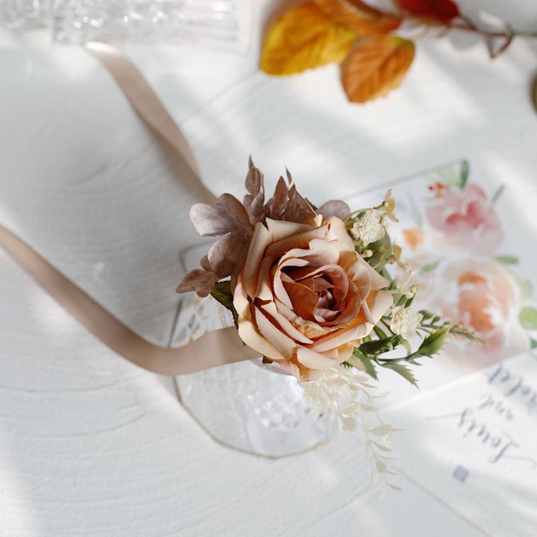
Input: The rose petal at 255,257 vs the surface at 63,417: is the first one nearer the camera? Yes or no?
Output: Yes
Input: How far is it from the rose petal at 255,257 over to the surface at 412,151? (in mm) Roughly is fine.
Output: Approx. 237 mm
Input: please estimate depth for the surface at 75,100
(in mm) Roughly is fine.
Output: Approx. 602 mm
